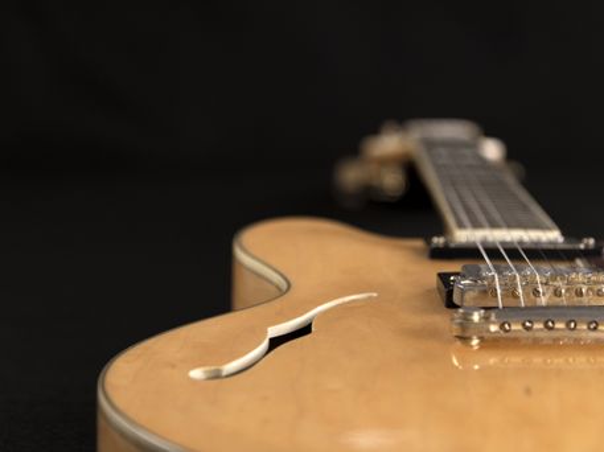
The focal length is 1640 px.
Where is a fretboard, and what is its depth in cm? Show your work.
Pixel: (479, 194)
Edge pixels: (415, 146), (559, 241)
Apparent size = √((559 - 415)² + (241 - 146)²) = 173 px
Real size ≈ 10.0 cm
Depth = focal length · real size / apparent size = 1640 · 10.0 / 173 = 94.8 cm
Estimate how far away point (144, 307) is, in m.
1.025
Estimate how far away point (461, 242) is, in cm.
84.7
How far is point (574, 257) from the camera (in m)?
0.834
